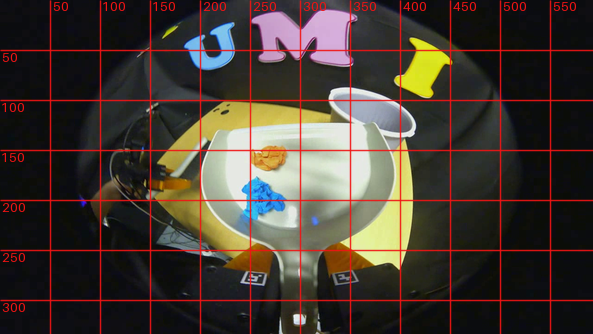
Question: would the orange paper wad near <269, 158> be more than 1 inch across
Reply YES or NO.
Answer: YES

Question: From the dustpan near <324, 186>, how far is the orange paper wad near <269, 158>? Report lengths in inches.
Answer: 3.0 inches

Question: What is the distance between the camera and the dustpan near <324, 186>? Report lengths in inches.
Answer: 6.5 inches

